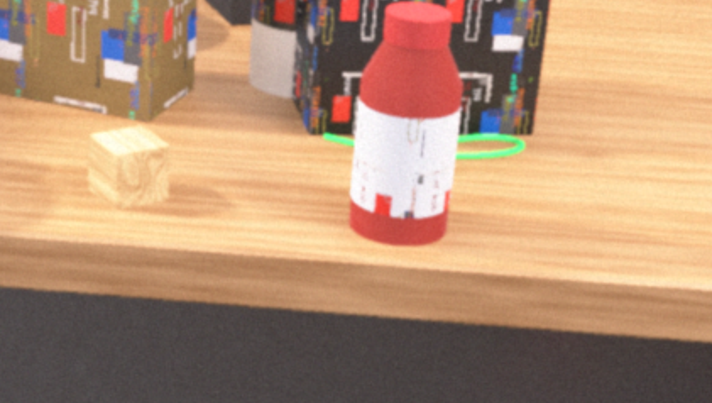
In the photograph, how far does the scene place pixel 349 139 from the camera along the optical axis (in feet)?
2.77

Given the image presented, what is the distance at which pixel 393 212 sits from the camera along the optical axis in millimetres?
715

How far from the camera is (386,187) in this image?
0.71 metres

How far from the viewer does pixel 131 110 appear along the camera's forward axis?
0.84 meters

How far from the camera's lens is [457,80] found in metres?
0.71

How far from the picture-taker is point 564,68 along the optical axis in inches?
38.87

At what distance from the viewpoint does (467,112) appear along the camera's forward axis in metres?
0.86

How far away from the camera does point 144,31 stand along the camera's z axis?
32.36 inches
